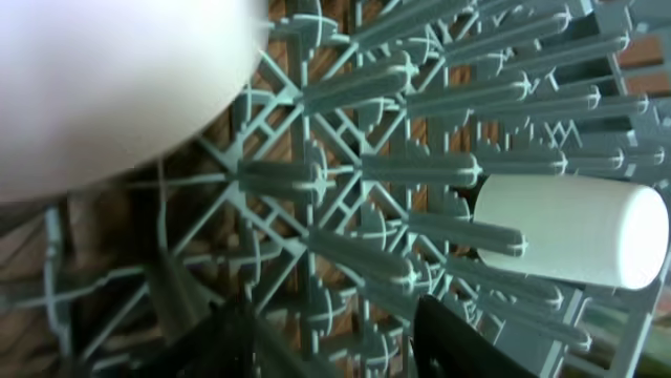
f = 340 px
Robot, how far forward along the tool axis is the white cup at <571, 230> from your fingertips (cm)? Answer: Looks like 9.0 centimeters.
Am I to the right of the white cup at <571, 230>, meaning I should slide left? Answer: No.
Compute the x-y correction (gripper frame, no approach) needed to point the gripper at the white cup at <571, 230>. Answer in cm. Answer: Move 13.3 centimeters to the right and 2.9 centimeters down.
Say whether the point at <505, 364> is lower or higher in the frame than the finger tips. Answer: The point at <505, 364> is lower in the frame.
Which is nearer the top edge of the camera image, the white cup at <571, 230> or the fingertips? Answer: The white cup at <571, 230> is nearer the top of the camera image than the fingertips.
